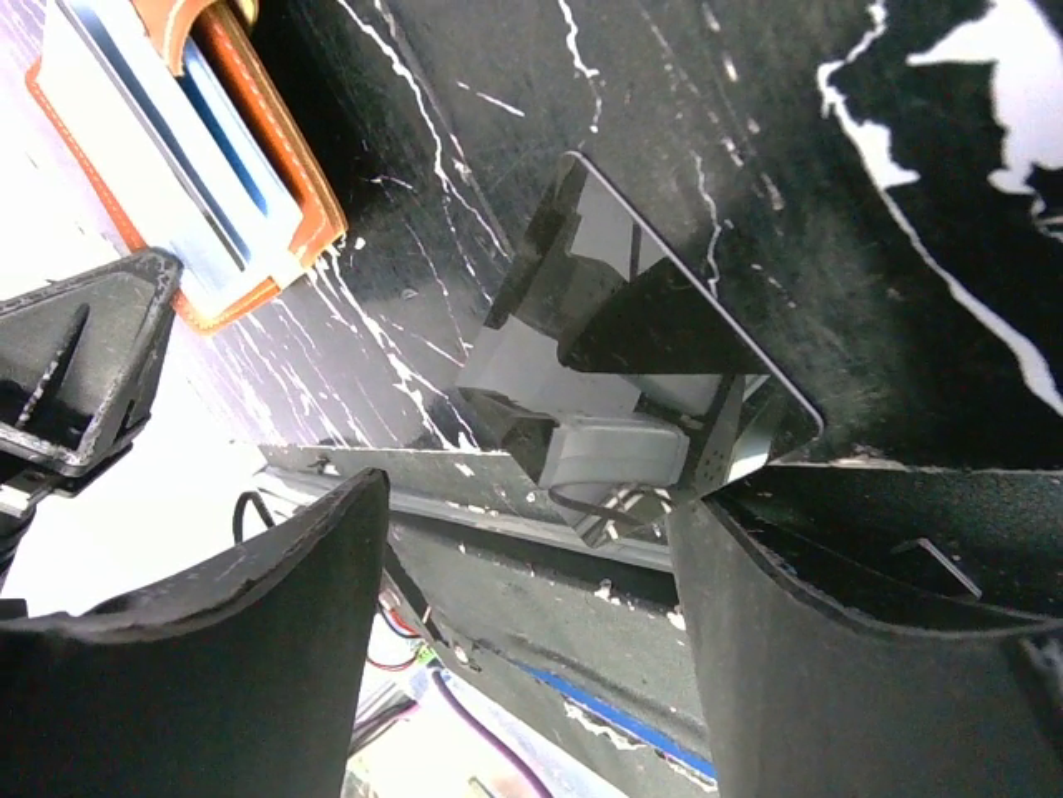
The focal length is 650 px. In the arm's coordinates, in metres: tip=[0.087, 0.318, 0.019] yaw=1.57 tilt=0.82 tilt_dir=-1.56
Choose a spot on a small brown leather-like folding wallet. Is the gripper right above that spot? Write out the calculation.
Small brown leather-like folding wallet: at (156, 150)
Where the gripper would land: (554, 471)
Offset right in the picture ≈ -0.144 m
Offset up in the picture ≈ 0.032 m
Picture right, in the arm's axes = (cos(yaw), sin(yaw)) = (cos(1.57), sin(1.57)) = (0.001, 1.000)
Picture up, in the arm's axes = (-sin(yaw), cos(yaw)) = (-1.000, 0.001)
Move = offset right * picture right + offset up * picture up = -0.144 * (0.001, 1.000) + 0.032 * (-1.000, 0.001) = (-0.032, -0.144) m
Goal = tip + move = (0.087, 0.318) + (-0.032, -0.144) = (0.055, 0.174) m
Length of the move = sqrt((-0.032)^2 + (-0.144)^2) = 0.148 m
Lined up (within 0.02 m)? 0.148 >= 0.02, so no
